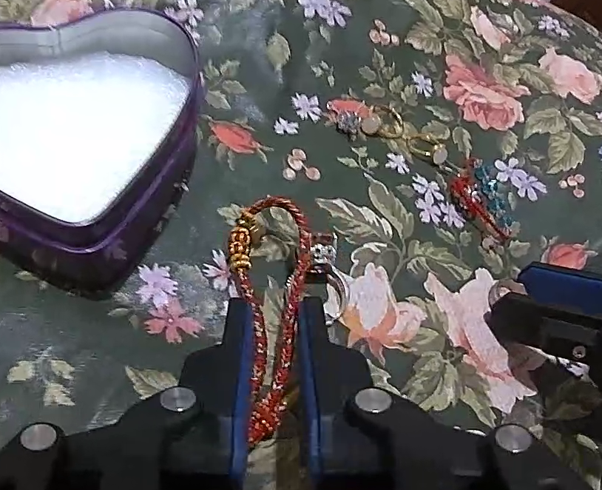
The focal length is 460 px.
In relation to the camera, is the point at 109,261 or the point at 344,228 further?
the point at 344,228

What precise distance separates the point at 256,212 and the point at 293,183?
22 millimetres

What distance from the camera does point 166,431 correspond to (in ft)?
0.24

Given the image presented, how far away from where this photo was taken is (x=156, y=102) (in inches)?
5.43

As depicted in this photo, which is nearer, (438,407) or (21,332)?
(21,332)

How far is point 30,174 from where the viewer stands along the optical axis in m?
0.11

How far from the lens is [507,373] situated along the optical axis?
15.1 cm

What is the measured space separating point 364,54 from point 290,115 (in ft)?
0.20

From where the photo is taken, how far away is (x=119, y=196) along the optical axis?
11.1 centimetres

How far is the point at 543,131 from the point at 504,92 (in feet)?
0.12

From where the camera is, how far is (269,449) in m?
0.11

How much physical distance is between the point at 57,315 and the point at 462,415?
130mm

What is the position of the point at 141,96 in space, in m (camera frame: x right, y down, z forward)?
(-0.053, -0.049, 0.139)

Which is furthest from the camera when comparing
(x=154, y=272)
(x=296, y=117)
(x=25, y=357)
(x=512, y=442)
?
(x=296, y=117)

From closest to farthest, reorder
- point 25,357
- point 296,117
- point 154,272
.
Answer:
point 25,357
point 154,272
point 296,117

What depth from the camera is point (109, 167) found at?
119 mm

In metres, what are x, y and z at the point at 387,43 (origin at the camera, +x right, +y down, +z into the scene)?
(0.048, -0.108, 0.225)

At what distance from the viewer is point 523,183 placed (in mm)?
207

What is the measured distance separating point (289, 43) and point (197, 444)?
0.19 meters

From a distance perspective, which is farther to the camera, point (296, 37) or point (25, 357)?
point (296, 37)

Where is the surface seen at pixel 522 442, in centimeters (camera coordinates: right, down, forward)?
(3.9, 3.6, 6.8)

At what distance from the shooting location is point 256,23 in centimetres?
20.0

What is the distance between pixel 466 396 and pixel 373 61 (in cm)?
16.6
